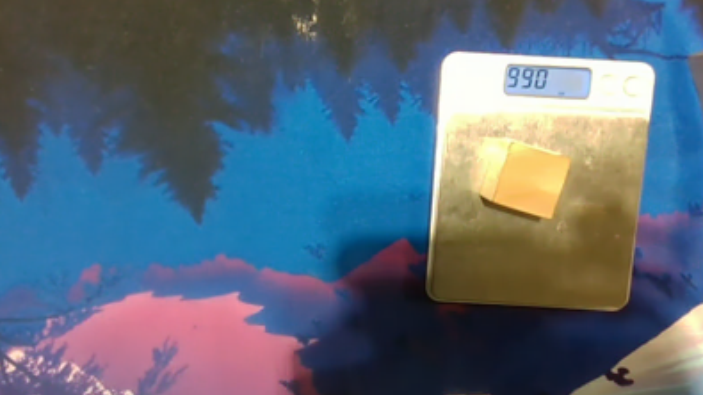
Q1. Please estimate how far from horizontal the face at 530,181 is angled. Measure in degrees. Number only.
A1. 2

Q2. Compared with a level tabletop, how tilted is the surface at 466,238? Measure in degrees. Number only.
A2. 2

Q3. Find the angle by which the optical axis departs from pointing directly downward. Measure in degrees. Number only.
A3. 7

